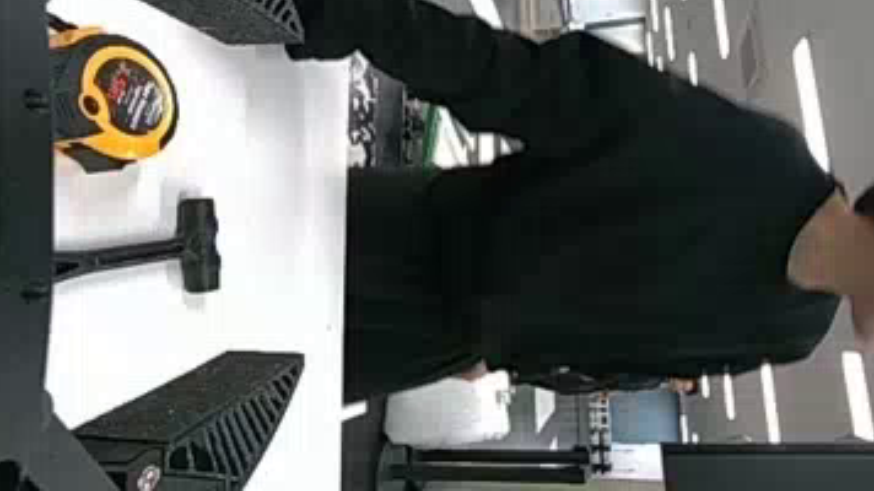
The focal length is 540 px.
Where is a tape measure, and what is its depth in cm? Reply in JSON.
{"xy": [114, 104], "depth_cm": 30.5}
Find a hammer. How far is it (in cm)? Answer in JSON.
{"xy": [190, 249], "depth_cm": 39.2}
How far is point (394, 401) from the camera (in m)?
2.37
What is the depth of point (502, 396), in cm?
243.5
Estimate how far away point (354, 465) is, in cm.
212.2
